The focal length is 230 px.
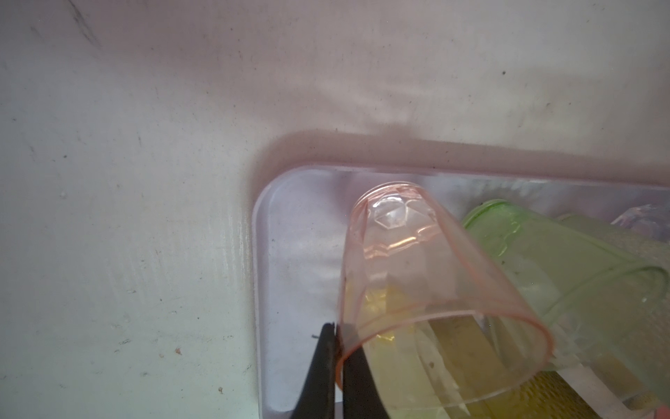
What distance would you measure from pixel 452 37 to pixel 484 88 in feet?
0.112

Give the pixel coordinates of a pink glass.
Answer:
(417,283)

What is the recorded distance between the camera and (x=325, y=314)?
192 millimetres

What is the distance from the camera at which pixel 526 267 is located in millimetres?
123

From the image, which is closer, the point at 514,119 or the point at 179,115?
the point at 179,115

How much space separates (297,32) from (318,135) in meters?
0.043

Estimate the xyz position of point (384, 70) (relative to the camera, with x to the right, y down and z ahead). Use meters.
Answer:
(0.025, -0.064, 0.118)

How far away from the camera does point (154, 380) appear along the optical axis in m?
0.189

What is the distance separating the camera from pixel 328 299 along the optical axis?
185mm

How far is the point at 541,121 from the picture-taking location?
5.92 inches

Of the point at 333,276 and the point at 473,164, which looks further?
the point at 333,276

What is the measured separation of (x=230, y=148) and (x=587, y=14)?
0.203m

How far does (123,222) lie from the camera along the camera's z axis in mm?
126

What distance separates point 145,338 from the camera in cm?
16.6

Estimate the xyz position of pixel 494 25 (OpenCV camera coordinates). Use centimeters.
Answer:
(8.1, -8.7, 12.0)

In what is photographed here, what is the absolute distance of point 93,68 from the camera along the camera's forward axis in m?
0.096

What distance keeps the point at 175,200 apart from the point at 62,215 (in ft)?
0.175

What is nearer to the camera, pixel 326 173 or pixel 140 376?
pixel 326 173
